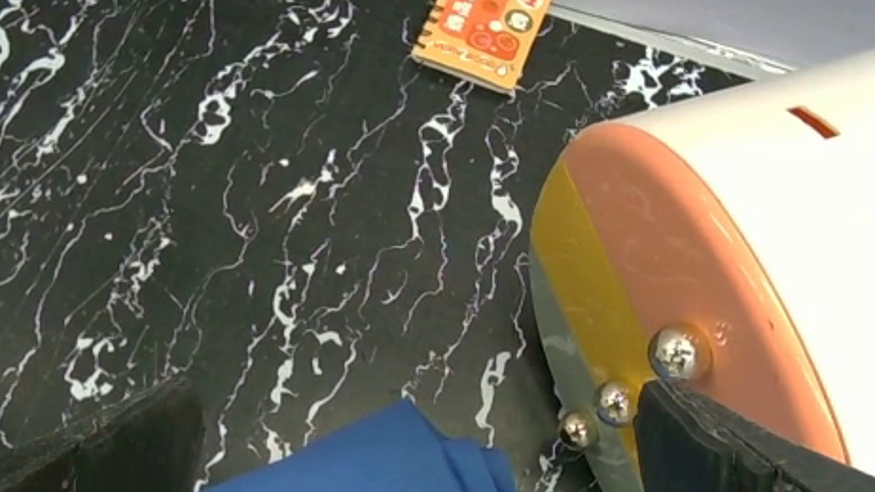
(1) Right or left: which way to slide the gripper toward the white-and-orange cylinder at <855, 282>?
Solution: right
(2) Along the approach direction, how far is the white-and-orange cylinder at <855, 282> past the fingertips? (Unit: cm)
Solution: 7.1 cm
